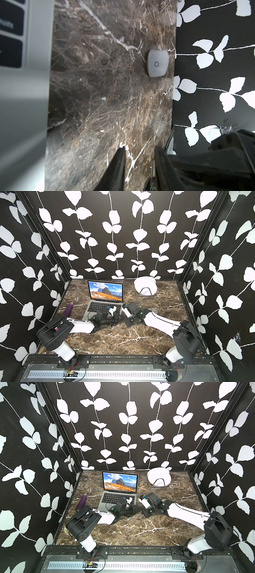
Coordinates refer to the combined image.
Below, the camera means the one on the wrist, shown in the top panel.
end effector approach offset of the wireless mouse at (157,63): 7.5 in
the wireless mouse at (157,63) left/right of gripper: right
